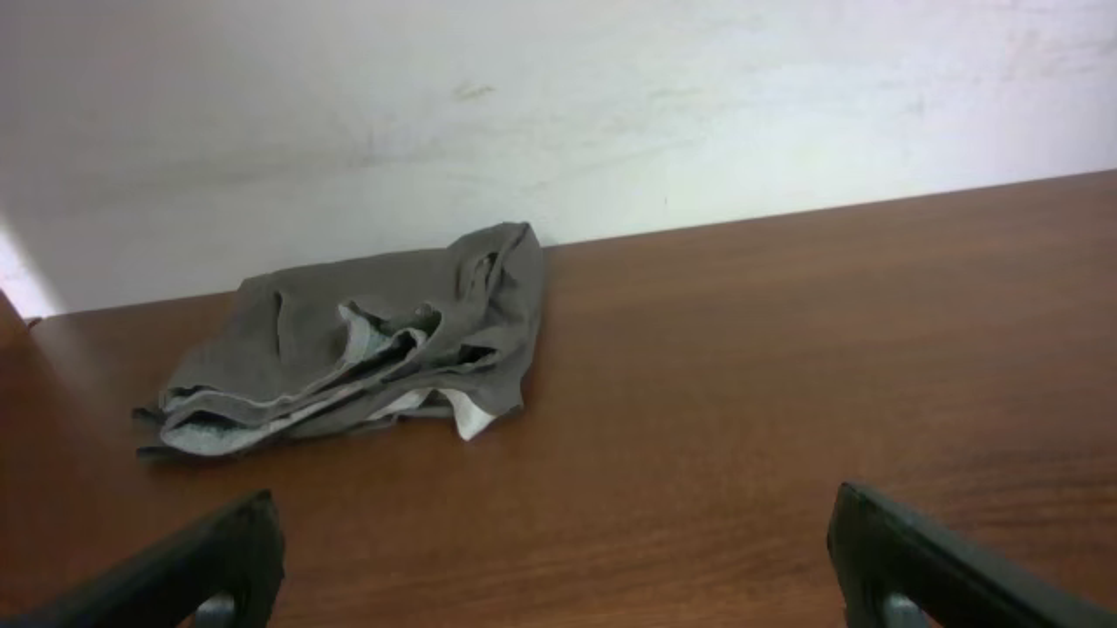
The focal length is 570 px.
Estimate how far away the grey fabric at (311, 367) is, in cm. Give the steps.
Real size ≈ 26.3 cm
Edge pixels: (158, 400), (539, 319)
Size in the image = √((539 − 158)² + (400 − 319)²) = 390 px
Distance from the camera = focal length × real size / size in the image = 570 × 26.3 / 390 = 38.4 cm
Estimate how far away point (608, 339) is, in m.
0.456
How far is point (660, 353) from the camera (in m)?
0.434
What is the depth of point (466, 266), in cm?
51.1
